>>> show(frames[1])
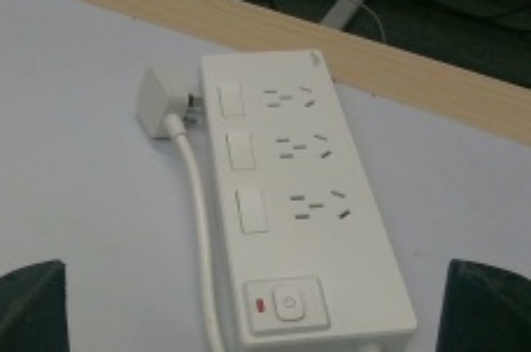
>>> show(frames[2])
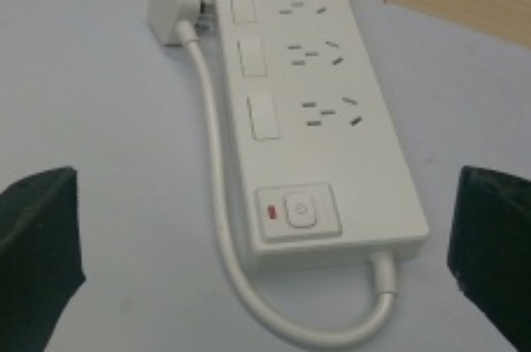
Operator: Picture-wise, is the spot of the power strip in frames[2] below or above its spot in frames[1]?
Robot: Above.
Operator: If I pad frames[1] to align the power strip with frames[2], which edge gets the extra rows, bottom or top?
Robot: Bottom.
